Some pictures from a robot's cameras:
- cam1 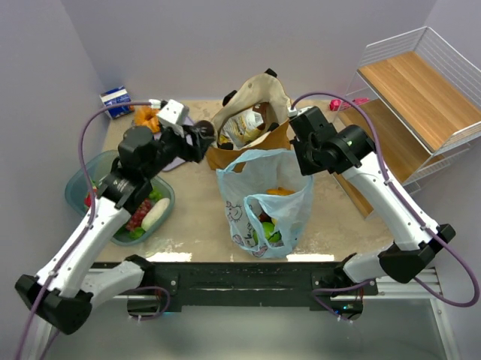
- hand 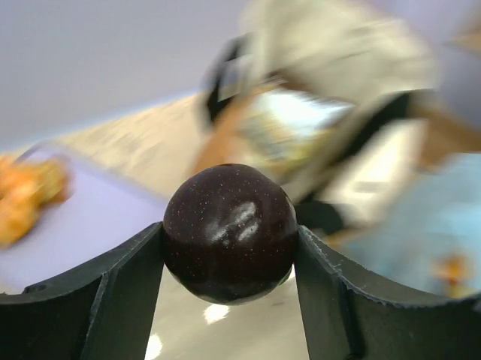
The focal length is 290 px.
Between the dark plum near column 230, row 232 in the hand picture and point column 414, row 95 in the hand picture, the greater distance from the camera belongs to point column 414, row 95 in the hand picture.
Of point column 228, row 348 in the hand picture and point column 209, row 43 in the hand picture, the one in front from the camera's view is point column 228, row 348 in the hand picture.
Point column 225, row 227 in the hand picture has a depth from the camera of 12 centimetres.
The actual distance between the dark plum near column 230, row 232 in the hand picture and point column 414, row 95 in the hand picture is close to 25 centimetres.
